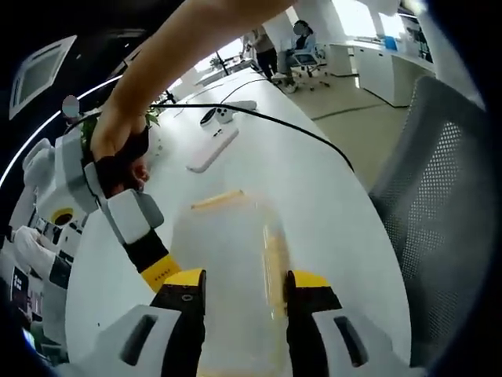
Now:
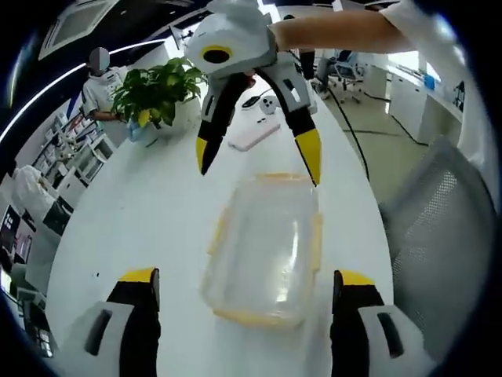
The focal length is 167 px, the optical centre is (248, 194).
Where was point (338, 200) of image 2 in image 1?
[314, 202]
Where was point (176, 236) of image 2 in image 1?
hidden
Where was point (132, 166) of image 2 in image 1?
hidden
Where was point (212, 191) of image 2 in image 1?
[175, 225]
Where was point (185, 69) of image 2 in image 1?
hidden
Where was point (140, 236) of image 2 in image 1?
[123, 284]
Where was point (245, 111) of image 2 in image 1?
[204, 127]
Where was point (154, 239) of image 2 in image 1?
[134, 285]
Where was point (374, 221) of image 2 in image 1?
[367, 216]
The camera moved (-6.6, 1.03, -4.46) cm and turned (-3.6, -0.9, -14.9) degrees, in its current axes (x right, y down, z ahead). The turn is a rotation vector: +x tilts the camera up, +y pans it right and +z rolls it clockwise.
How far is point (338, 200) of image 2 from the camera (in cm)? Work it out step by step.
Match in image 1: (314, 202)
Lens distortion: too large to triangulate
Depth ≈ 25.4 cm
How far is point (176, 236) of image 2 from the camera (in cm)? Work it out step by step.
Match in image 1: hidden, so can't triangulate
Depth ≈ 28.1 cm
